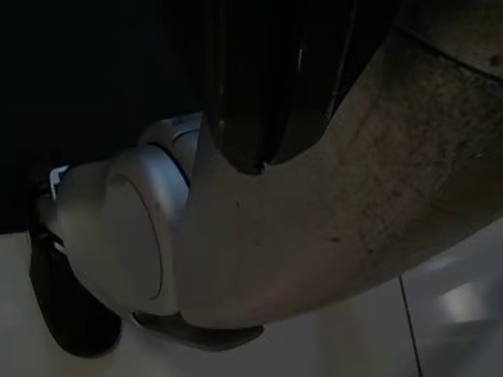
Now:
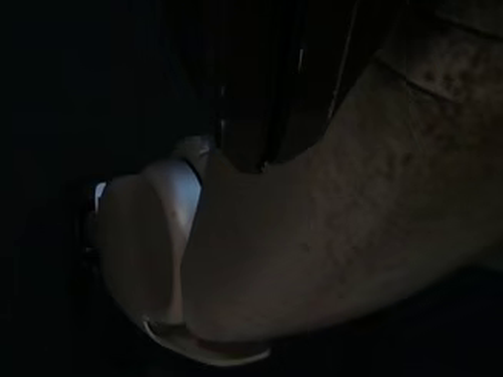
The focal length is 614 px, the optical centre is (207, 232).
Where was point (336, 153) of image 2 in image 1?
moved
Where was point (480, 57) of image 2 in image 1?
on the gripper
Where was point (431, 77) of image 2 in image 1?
on the gripper
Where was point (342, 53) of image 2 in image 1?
on the gripper
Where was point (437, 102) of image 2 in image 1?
on the gripper
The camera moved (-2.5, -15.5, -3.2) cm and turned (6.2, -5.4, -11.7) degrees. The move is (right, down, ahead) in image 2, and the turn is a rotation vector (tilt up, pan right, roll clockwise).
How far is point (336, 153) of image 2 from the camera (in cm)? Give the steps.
Match in image 1: it moved, so can't triangulate
Estimated depth ≈ 12.9 cm
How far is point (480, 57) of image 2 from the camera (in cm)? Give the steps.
Match in image 1: it moves with the camera, so can't triangulate
Estimated depth ≈ 10.0 cm
